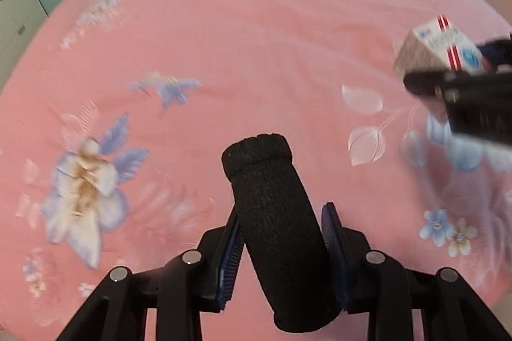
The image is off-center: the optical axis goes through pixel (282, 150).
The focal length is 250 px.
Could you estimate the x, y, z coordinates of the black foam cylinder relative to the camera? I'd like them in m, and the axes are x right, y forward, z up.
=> (-0.003, 0.091, -0.028)
